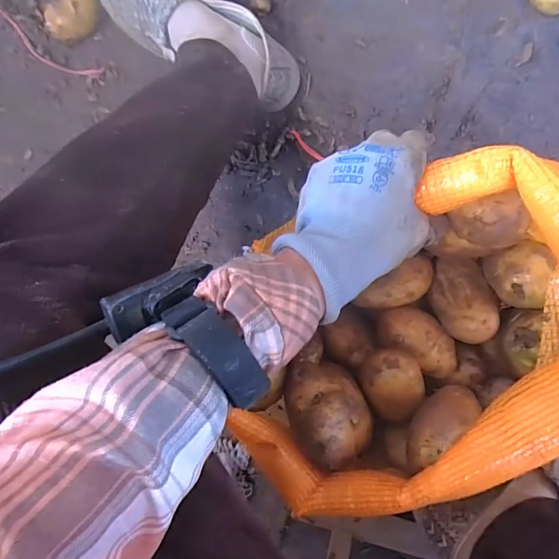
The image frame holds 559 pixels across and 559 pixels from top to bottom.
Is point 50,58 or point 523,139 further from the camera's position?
point 50,58

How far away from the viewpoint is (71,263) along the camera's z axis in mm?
261

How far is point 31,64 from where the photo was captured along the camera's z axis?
0.570 meters

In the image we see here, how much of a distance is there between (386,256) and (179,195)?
0.175 metres

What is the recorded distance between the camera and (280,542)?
49.9 cm

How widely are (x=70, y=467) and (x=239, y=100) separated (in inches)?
13.86

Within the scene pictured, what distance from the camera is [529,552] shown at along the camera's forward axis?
34.7cm

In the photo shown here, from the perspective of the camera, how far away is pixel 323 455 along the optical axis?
1.019 ft

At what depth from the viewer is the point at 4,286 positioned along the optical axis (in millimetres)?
230

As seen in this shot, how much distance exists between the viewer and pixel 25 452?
0.565ft

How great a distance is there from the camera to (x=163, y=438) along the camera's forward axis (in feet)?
0.609

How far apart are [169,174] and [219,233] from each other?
0.201 meters

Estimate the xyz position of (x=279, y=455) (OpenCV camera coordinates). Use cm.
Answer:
(0.0, 14.4, 33.3)

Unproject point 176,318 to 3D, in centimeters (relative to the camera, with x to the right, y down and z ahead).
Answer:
(-5.3, 2.1, 21.7)

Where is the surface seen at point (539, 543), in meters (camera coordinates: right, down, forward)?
(0.229, 0.233, 0.344)

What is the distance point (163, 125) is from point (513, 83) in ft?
1.285

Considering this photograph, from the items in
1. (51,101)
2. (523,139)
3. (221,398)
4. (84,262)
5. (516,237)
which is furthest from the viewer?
(51,101)

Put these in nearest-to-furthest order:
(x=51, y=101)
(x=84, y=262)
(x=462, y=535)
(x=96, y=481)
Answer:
(x=96, y=481) → (x=84, y=262) → (x=462, y=535) → (x=51, y=101)

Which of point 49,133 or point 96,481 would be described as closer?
point 96,481

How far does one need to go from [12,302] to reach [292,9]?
1.528 ft

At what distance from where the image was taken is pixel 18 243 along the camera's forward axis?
0.826ft

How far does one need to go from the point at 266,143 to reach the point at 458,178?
0.969 feet

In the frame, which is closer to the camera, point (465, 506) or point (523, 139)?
point (465, 506)
